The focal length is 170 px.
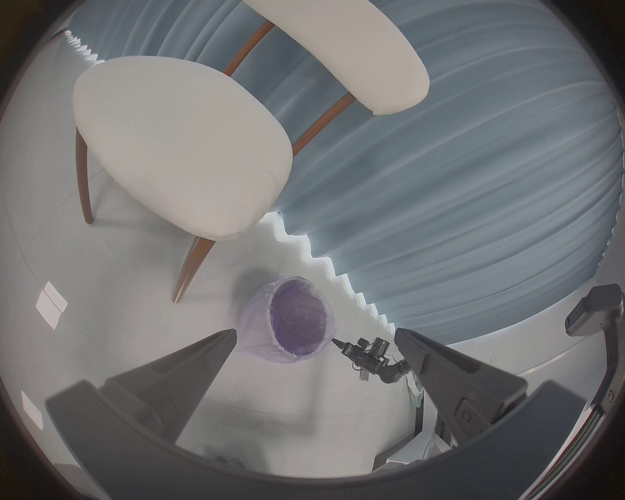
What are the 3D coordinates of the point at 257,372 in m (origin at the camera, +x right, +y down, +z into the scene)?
(-0.198, 0.445, 0.516)

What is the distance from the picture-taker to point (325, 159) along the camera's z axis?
60.9cm

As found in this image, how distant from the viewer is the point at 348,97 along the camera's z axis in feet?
1.031

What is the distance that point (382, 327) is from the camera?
1.272 metres

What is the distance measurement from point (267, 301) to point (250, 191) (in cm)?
32.7

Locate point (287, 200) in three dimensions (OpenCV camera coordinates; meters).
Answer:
(-0.116, -0.238, 0.772)

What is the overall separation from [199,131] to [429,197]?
0.755m

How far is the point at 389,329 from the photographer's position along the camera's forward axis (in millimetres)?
1366

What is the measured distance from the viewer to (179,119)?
0.145 meters

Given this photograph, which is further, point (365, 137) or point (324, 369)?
point (324, 369)

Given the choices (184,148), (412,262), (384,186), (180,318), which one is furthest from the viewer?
(412,262)

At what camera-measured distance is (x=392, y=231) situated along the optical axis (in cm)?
77.6

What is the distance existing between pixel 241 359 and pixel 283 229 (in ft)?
2.141

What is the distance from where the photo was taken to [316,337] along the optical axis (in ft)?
1.665

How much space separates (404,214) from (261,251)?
2.180 ft

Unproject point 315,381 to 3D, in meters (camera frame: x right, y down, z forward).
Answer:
(0.015, 0.601, 0.655)

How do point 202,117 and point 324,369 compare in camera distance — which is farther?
point 324,369

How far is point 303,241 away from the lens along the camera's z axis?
100.8 cm

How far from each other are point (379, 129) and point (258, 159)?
487 millimetres

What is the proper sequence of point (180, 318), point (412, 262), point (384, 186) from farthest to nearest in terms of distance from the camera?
point (412, 262)
point (384, 186)
point (180, 318)

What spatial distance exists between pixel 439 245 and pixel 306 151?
2.508 ft

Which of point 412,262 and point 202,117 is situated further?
point 412,262

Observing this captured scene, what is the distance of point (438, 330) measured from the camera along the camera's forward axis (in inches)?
49.68
